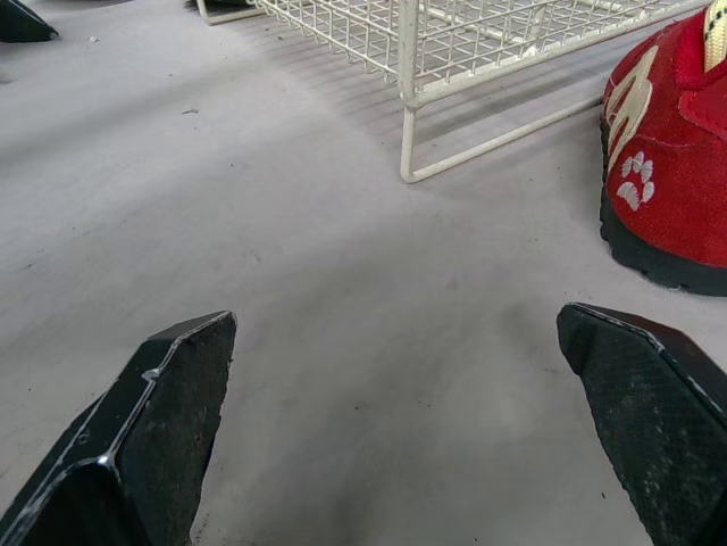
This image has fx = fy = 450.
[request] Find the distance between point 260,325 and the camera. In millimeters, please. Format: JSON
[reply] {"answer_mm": 132}
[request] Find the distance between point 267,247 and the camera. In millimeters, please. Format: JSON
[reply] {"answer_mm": 155}
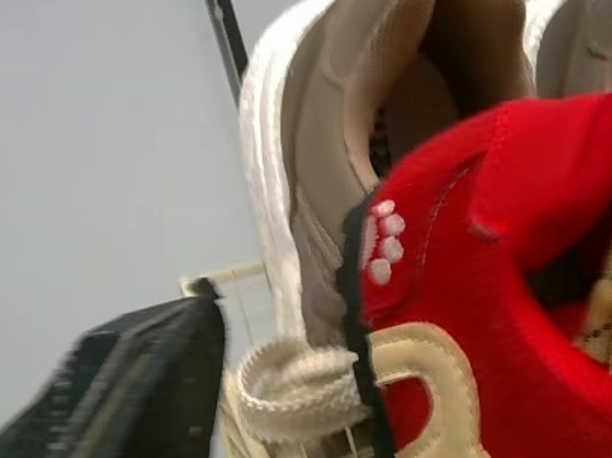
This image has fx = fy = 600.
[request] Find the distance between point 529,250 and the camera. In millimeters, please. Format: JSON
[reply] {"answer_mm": 90}
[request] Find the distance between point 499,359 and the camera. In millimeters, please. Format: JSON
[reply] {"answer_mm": 91}
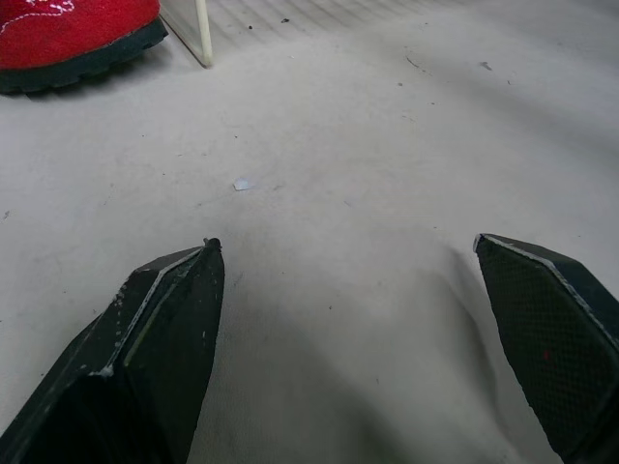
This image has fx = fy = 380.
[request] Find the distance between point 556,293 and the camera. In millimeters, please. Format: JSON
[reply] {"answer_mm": 68}
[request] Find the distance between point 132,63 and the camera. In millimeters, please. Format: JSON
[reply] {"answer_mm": 179}
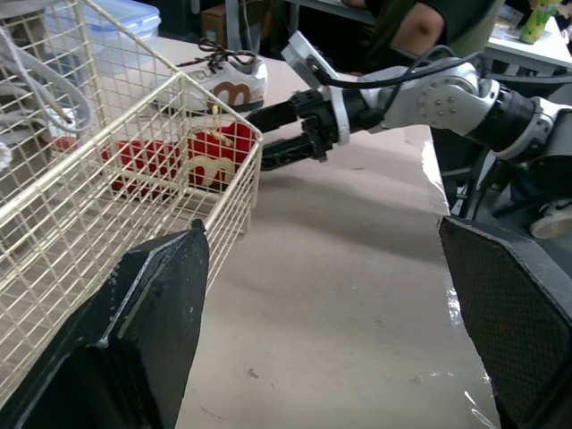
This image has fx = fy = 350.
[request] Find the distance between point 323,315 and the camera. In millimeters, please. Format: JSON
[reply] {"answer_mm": 283}
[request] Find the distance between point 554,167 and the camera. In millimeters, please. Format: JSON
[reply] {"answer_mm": 316}
